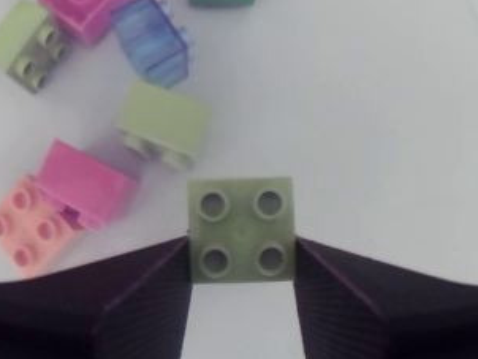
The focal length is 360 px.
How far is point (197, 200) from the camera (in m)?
0.099
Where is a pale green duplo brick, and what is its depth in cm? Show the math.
Pixel: (244, 231)
Endpoints: (188, 232), (293, 228)
Span in pixels = √((293 − 188)² + (232 − 228)²) = 105 px
Real span ≈ 3.0 cm
Depth = focal length × real span / span in pixels = 360 × 3.0 / 105 = 10.3 cm
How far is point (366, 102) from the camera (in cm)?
17.0
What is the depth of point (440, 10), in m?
0.190
